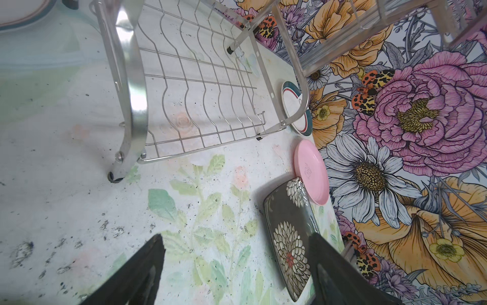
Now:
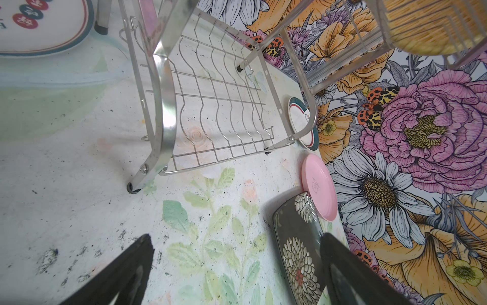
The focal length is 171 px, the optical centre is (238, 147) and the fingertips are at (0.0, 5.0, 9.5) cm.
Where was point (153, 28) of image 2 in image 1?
out of view
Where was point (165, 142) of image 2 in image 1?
[136, 127]
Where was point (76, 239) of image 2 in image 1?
[53, 231]
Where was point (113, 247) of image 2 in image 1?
[95, 238]
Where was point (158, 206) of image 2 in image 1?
[142, 194]
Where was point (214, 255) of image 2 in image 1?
[204, 241]
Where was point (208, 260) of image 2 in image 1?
[198, 247]
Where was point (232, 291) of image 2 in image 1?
[223, 276]
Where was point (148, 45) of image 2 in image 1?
[108, 15]
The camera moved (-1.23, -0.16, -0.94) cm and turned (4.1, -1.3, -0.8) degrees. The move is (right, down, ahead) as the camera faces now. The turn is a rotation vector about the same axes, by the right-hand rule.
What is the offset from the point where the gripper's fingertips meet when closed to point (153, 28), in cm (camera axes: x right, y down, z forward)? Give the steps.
Match in image 1: out of view, so can't triangulate
Depth ≈ 12.0 cm
Right of the camera ≈ -6.0 cm
Down from the camera ≈ -7.8 cm
From the fingertips = (right, down, depth) - fingertips = (-6.0, -7.8, 12.0) - (0.0, 5.0, 9.5) = (-6.0, -12.8, 2.5) cm
Would closing now pinch that exact spot? no
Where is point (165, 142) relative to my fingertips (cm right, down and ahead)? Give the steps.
Match in image 1: (136, 127)
Lens distortion: small
Corrected for the turn = (136, 127) rotated by (-4.1, 1.3, 0.8) degrees = (142, 138)
Shift in x = 142 - 165 = -23 px
Pixels from centre = 142 - 238 = -96 px
Depth = (focal length · move right - pixels from centre · move ahead) / shift = (171 · (-1.23) - (-96) · (-0.94)) / (-23) = (-210.33 - 90.24) / (-23) = -300.57 / (-23) = 13.1 cm
Right of the camera = (x - centre x) · depth / focal length = (165 - 238) · 13.1 / 171 = -5.6 cm
Down from the camera = (y - centre y) · depth / focal length = (142 - 147) · 13.1 / 171 = -0.4 cm
From the fingertips = (right, down, depth) - fingertips = (-5.6, -0.4, 13.1) - (0.0, 5.0, 9.5) = (-5.6, -5.4, 3.6) cm
Would closing now pinch that exact spot? no
